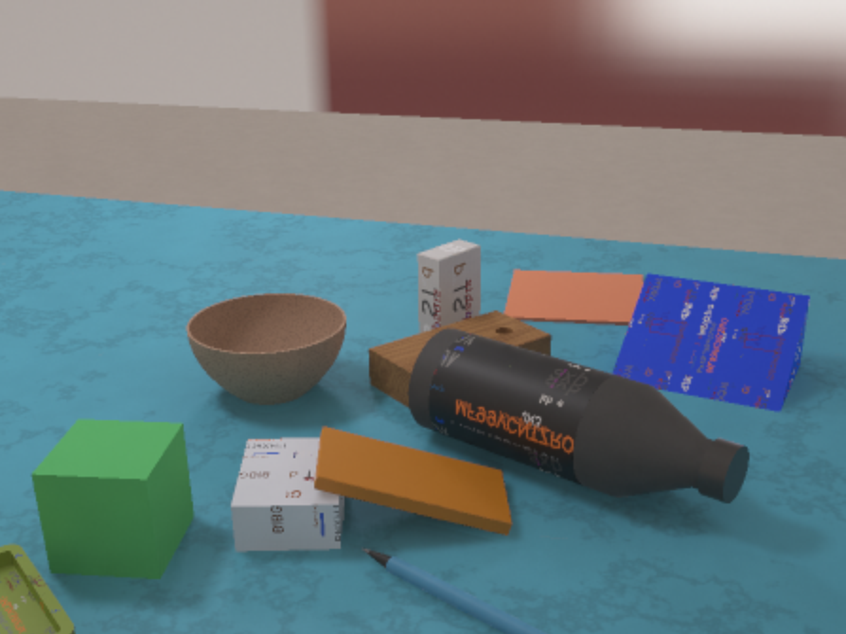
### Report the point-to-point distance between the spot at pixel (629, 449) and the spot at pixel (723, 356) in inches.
7.2 inches.

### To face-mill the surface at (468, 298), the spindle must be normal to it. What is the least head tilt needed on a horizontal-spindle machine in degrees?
0 deg.

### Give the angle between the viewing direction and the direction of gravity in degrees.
68 deg.

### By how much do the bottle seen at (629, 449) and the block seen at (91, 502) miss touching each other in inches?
5.3 inches.

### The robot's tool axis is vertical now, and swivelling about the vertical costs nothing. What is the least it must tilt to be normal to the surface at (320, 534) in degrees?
90 deg.

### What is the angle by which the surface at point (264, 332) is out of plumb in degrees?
30 deg.

